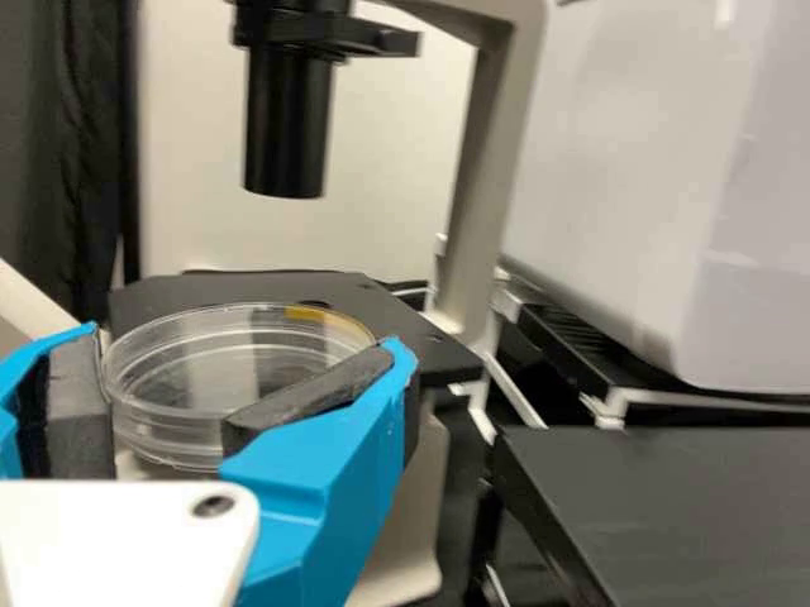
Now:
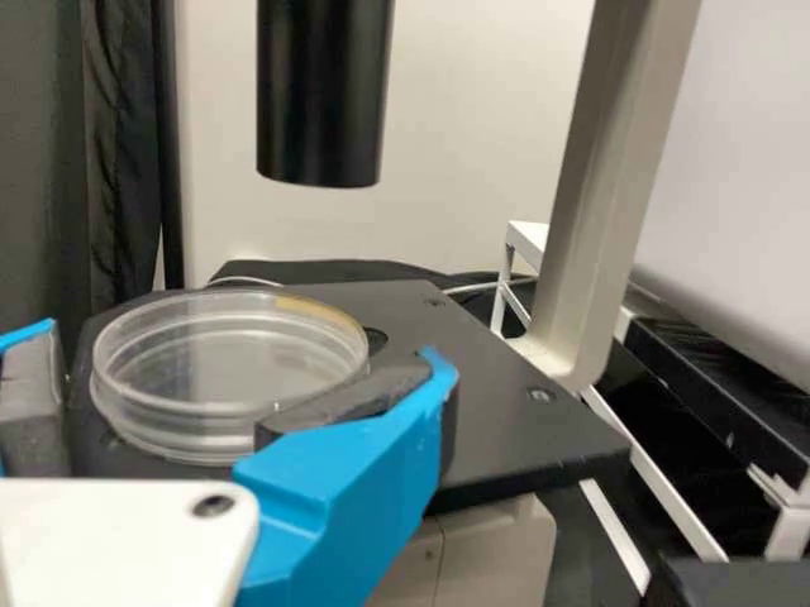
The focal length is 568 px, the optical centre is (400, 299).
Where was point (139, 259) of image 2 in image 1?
[98, 270]
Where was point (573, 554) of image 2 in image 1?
[475, 485]
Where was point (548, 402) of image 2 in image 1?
[437, 342]
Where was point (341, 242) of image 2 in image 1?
[288, 254]
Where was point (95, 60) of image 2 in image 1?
[62, 88]
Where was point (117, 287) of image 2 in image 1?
[75, 296]
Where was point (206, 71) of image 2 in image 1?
[166, 100]
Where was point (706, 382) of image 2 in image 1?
[562, 342]
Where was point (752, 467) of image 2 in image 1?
[581, 394]
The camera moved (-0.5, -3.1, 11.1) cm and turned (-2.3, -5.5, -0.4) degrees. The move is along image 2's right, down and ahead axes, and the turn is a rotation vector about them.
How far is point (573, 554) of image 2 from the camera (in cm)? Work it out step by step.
Match in image 1: (475, 485)
Lens distortion: small
Corrected for the turn = (475, 485) rotated by (2.3, 5.5, 0.4) degrees = (529, 464)
Disparity in y = 464 - 554 = -90 px
Pixels from centre = 464 - 299 = 165 px
Depth = (focal length · move down - pixels from centre · move ahead) / disparity = (568 · (-3.1) - 165 · 11.1) / (-90) = (-1760.8 - 1831.5) / (-90) = -3592.3 / (-90) = 39.9 cm
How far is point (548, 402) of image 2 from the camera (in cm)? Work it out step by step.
Match in image 1: (437, 342)
Lens distortion: small
Corrected for the turn = (437, 342) rotated by (2.3, 5.5, 0.4) degrees = (492, 320)
Disparity in y = 320 - 402 = -82 px
Pixels from centre = 320 - 299 = 21 px
Depth = (focal length · move down - pixels from centre · move ahead) / disparity = (568 · (-3.1) - 21 · 11.1) / (-82) = (-1760.8 - 233.1) / (-82) = -1993.9 / (-82) = 24.3 cm
